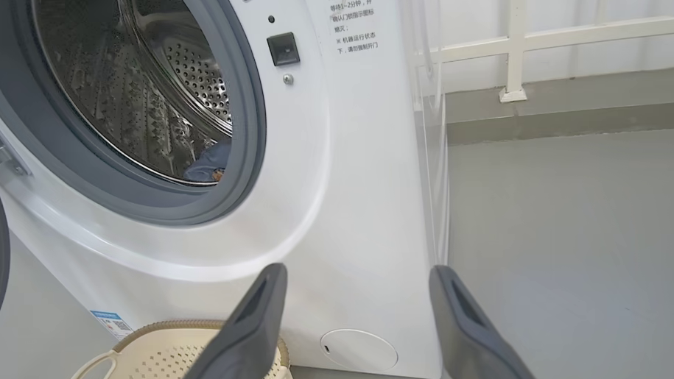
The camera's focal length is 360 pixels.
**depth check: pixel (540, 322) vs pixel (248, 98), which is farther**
pixel (540, 322)

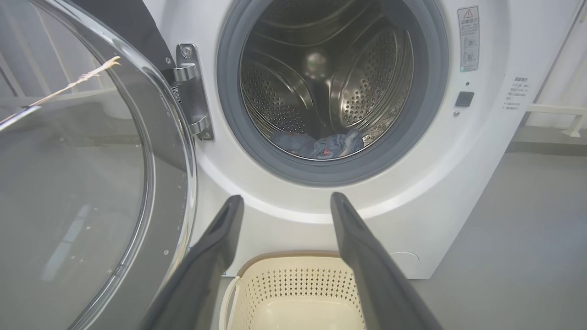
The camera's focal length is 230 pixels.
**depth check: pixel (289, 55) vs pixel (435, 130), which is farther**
pixel (289, 55)

